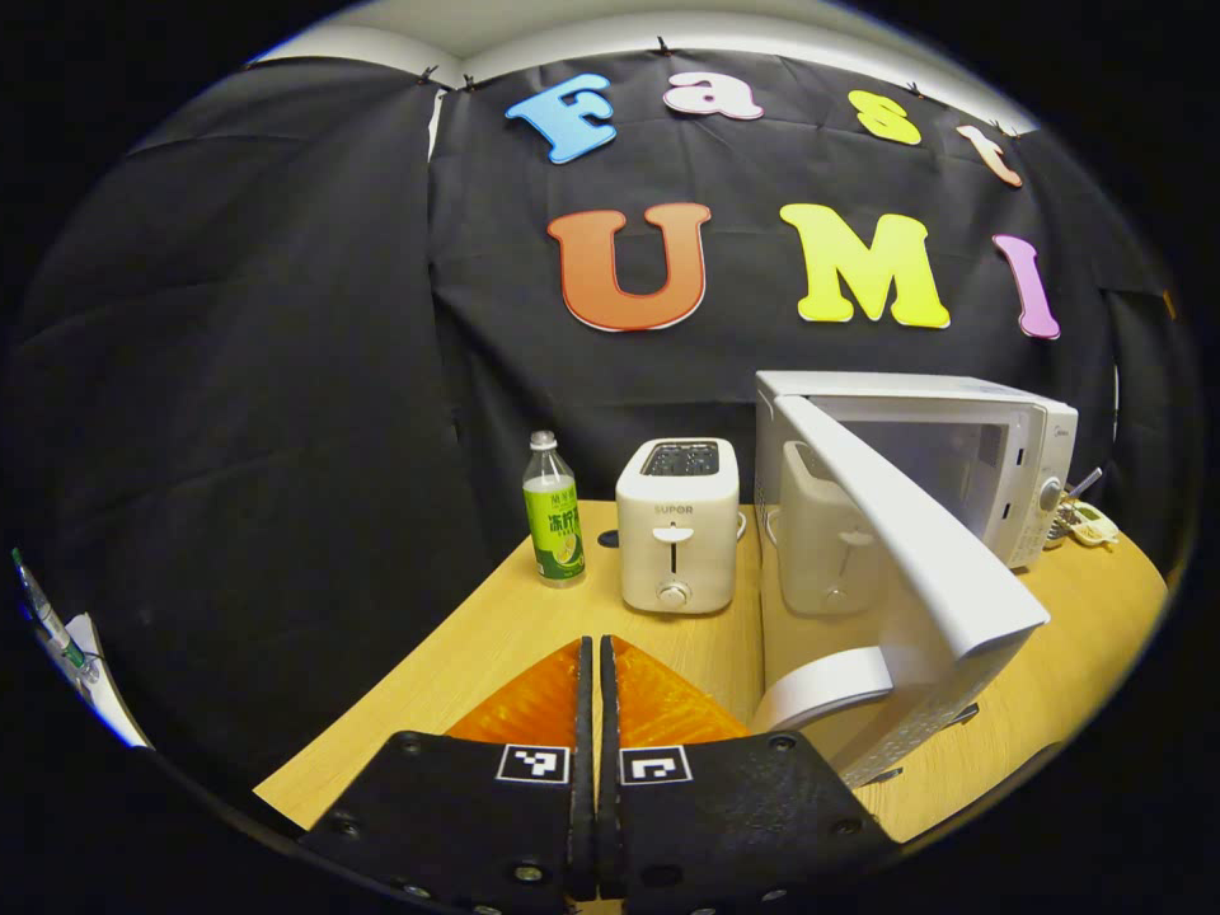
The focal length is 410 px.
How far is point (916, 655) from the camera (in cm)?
6.3
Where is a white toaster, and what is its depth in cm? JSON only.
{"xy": [679, 481], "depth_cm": 36.9}
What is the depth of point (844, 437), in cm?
19.2
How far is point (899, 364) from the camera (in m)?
0.62
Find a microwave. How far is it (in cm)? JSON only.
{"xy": [961, 421], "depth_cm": 29.3}
